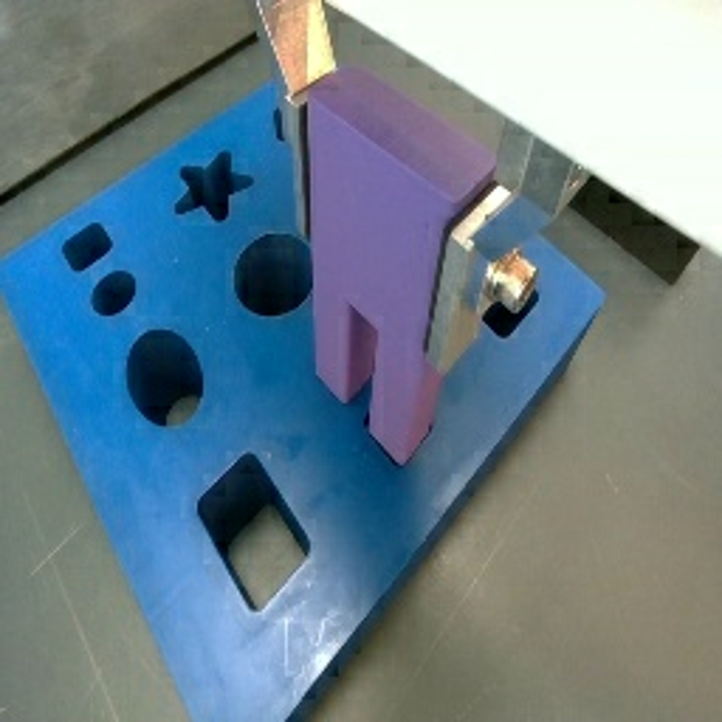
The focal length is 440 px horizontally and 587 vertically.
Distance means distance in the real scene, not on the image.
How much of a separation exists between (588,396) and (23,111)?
41.5 cm

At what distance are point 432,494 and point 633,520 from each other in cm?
12.2

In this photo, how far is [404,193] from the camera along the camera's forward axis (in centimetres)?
12.1

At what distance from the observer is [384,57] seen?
1.299 feet

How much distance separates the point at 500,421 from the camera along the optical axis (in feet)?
0.64

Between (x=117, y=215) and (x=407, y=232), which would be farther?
(x=117, y=215)

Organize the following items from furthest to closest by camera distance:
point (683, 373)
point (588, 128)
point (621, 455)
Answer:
point (683, 373) > point (621, 455) > point (588, 128)

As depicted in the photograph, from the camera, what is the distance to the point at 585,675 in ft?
0.65

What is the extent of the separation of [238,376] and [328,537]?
0.07 meters

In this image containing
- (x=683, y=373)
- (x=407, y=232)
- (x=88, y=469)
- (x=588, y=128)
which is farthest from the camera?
(x=683, y=373)

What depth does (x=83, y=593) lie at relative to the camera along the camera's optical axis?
0.21m

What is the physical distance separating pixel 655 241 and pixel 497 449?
0.577 ft

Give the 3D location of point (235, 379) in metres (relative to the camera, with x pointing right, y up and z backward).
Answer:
(-0.054, -0.005, -0.204)

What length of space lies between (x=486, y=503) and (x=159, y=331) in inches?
7.03

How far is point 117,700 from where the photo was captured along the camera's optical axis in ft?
0.64

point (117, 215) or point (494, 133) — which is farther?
point (494, 133)

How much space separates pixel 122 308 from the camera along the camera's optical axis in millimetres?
245

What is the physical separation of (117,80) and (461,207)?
35.1cm

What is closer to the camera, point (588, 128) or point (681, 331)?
point (588, 128)

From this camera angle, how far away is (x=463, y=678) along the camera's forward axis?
198 millimetres

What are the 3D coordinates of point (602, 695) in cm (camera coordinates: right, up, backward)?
(11.1, -11.1, -19.5)

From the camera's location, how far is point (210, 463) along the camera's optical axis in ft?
0.61

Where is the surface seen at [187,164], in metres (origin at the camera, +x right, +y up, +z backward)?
(-0.099, 0.090, -0.264)
